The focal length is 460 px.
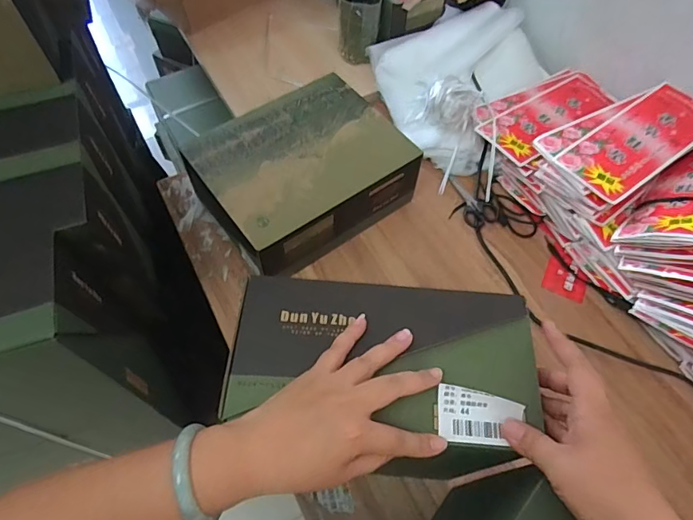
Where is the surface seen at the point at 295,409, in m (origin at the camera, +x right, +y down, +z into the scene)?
(-0.036, 0.104, 0.320)

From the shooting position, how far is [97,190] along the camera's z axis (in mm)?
553

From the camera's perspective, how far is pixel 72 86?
628mm

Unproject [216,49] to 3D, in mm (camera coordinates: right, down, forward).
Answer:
(-306, -496, 1071)

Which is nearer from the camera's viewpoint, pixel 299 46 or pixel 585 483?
pixel 585 483

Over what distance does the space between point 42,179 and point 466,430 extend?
0.53 m

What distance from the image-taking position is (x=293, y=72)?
1.05 m

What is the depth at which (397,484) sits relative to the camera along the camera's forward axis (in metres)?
0.63

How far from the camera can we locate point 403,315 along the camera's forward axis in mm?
577

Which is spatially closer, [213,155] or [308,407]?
[308,407]

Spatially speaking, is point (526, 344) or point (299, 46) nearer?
point (526, 344)

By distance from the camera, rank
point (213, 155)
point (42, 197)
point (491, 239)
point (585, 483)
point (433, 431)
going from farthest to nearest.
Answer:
point (491, 239), point (213, 155), point (42, 197), point (433, 431), point (585, 483)

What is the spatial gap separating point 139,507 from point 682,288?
0.73 m

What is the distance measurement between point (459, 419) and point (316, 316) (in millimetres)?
141

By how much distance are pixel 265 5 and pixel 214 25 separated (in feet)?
0.47

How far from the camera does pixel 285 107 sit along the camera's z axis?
80.7 centimetres

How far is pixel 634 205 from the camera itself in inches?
30.42

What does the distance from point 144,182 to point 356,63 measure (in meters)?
0.54

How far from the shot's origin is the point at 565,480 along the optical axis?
0.991ft

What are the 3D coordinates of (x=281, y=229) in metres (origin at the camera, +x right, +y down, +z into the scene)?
(-0.098, -0.046, 0.680)

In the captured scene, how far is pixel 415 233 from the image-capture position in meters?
0.84

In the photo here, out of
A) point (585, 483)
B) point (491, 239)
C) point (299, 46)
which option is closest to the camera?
point (585, 483)

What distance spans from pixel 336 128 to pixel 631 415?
25.27 inches
